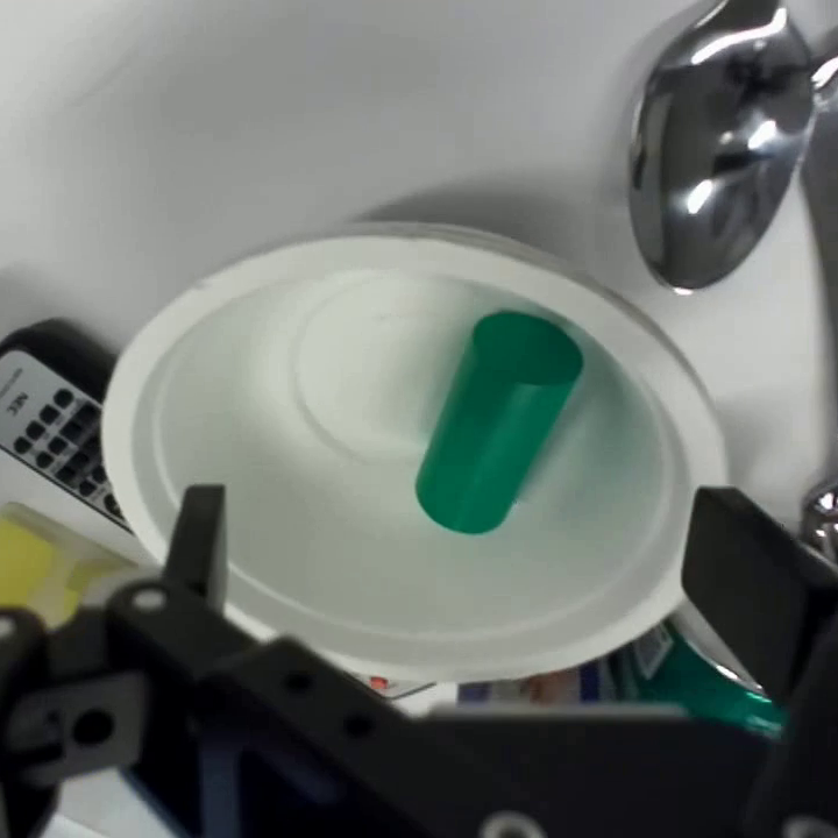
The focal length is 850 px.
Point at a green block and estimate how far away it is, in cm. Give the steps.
Position in the image: (497, 424)
Opposite edges: (444, 403), (546, 442)
Apparent size = sqrt((546 - 444)^2 + (442 - 403)^2) = 109 px
Actual size: about 3.0 cm
Depth = focal length * actual size / apparent size = 850 * 3.0 / 109 = 23.4 cm
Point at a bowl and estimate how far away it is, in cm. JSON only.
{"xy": [299, 524], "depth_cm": 28.0}
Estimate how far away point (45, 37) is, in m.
0.218
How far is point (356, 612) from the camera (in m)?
0.280
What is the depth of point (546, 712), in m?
0.098
